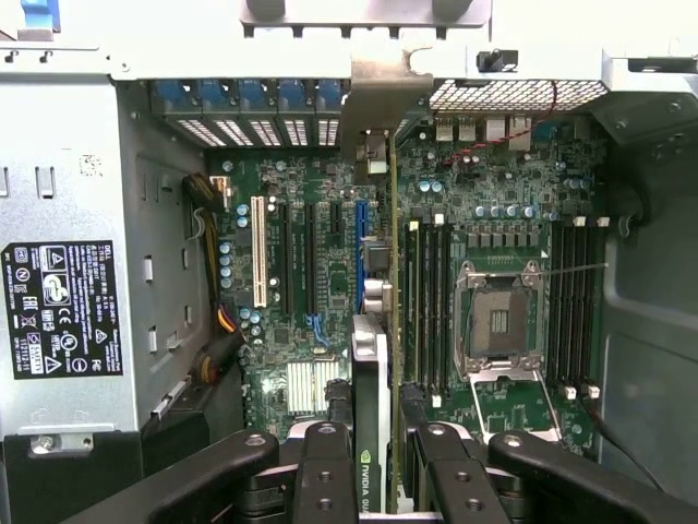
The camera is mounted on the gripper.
1. Please verify whether the lens is less than 0.08 m from the gpu located at (x=371, y=366).
[1] No [2] Yes
[1]
2. what is distance of pixel (x=25, y=63) to the camera
[1] 0.186 m [2] 0.088 m [3] 0.042 m
[1]
3. Estimate depth: the socket located at (x=496, y=321).
[1] 0.362 m [2] 0.588 m [3] 0.223 m [4] 0.955 m
[1]
4. Camera distance of pixel (x=94, y=337)?
[1] 0.296 m [2] 0.136 m [3] 0.201 m
[3]
5. depth of pixel (x=31, y=38)
[1] 0.413 m [2] 0.189 m [3] 0.087 m [4] 0.040 m
[2]
6. Farther one, pixel (x=293, y=55) or pixel (x=448, y=217)?
[1] pixel (x=293, y=55) [2] pixel (x=448, y=217)
[2]
7. Tell me how far into the scene pixel (x=508, y=368) sits, measured from the camera.
[1] 0.360 m [2] 0.549 m
[1]
8. What's the range from the camera to pixel (x=476, y=391)?
[1] 0.728 m [2] 0.367 m [3] 0.185 m [4] 1.442 m
[2]
